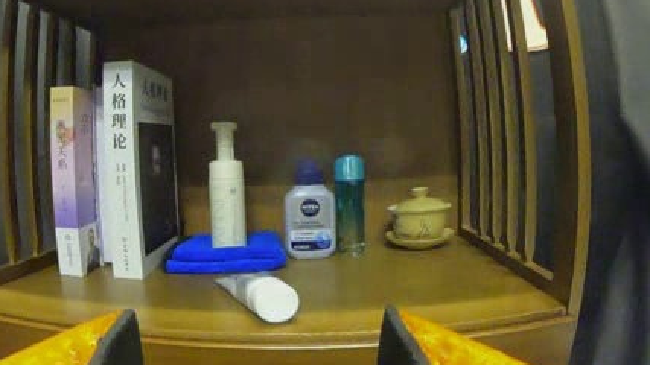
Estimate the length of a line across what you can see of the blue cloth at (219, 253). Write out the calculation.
Actual size ≈ 12.8 cm
Edges: (170, 257), (284, 249)
Apparent size = √((284 - 170)² + (257 - 249)²) = 114 px
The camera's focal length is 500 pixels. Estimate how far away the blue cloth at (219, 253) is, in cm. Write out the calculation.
Distance from the camera = focal length · actual size / apparent size = 500 · 12.8 / 114 = 56.1 cm
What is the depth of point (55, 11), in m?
0.59
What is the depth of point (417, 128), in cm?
67.6
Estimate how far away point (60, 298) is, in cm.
41.8
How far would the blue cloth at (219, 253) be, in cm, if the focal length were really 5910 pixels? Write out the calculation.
Distance from the camera = focal length · actual size / apparent size = 5910 · 12.8 / 114 = 663.6 cm
